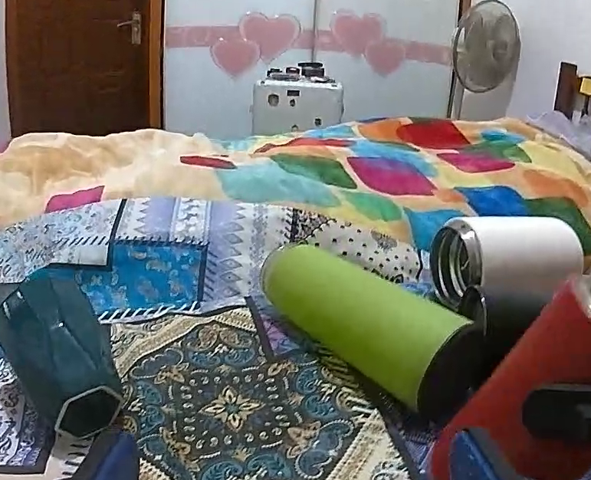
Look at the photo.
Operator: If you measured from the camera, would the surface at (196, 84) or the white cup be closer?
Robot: the white cup
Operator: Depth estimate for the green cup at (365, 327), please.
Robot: 0.29 meters
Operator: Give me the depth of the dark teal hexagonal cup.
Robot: 0.24 meters
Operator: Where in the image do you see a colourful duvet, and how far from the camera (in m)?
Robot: (372, 174), 0.88 meters
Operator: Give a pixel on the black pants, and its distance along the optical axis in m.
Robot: not in frame
